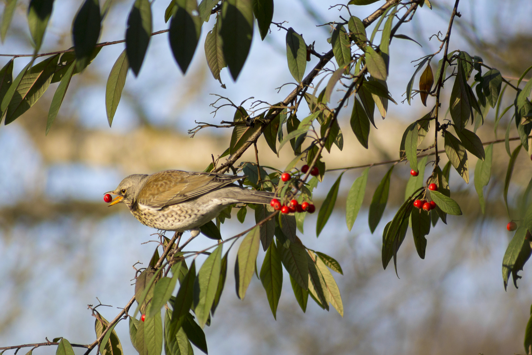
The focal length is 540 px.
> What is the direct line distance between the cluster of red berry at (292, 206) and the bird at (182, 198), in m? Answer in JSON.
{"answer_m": 0.317}
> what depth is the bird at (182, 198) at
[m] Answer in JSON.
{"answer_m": 0.869}
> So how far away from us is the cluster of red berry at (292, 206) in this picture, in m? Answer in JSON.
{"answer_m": 0.597}
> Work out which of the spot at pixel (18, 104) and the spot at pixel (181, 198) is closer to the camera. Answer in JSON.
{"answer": "spot at pixel (18, 104)"}
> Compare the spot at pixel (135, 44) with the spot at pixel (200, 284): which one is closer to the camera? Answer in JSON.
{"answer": "spot at pixel (135, 44)"}
